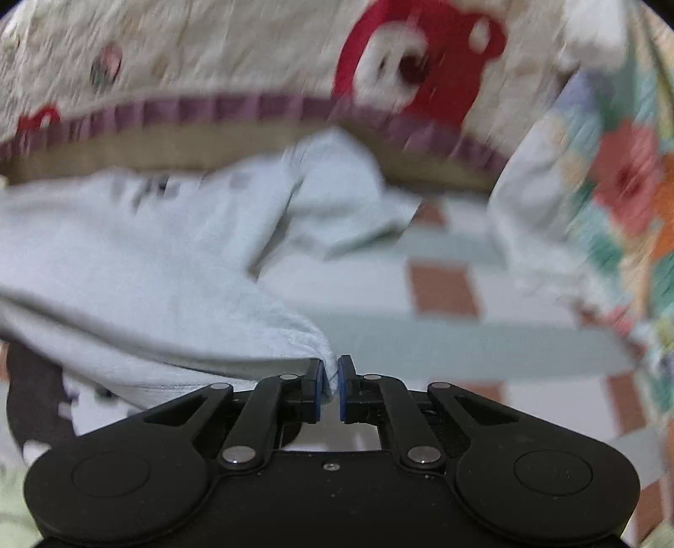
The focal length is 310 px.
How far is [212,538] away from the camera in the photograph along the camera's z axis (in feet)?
0.113

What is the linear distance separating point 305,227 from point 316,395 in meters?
0.240

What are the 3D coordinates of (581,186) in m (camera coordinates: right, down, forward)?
(0.317, -0.132, 0.289)

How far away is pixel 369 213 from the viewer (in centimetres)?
31.8

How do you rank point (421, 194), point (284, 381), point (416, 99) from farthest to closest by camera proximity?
point (421, 194) > point (416, 99) > point (284, 381)

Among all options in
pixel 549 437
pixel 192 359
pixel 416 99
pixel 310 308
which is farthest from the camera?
pixel 416 99

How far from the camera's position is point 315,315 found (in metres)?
0.246

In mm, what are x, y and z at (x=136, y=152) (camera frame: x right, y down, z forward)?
(-304, -215, 385)

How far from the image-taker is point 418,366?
0.728 ft

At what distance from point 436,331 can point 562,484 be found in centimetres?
21.1

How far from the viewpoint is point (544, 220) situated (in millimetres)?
328

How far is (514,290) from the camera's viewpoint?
285mm

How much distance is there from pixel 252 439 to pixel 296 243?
0.825ft

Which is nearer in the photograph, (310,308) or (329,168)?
(310,308)

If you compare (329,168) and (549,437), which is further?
(329,168)

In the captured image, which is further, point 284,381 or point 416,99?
point 416,99

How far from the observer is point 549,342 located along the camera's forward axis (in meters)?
0.242

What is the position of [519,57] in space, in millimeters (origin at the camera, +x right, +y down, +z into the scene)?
(231, -287, 254)

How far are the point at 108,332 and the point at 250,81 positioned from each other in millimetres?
330

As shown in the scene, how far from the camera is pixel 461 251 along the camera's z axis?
1.041 feet

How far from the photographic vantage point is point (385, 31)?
0.807ft

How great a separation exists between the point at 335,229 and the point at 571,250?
31.2 centimetres

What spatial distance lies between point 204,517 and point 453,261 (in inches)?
12.23
